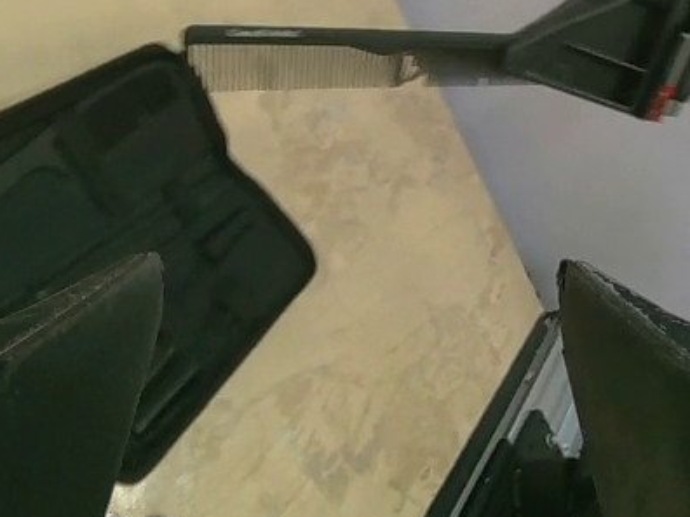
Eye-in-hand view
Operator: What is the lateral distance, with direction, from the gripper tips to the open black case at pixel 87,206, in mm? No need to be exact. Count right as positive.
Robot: -178
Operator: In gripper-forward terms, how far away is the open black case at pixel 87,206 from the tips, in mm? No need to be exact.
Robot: 175
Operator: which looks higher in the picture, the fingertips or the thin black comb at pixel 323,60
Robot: the thin black comb at pixel 323,60
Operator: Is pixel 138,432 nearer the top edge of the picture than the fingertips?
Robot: no
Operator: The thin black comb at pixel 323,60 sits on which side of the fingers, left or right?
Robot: left
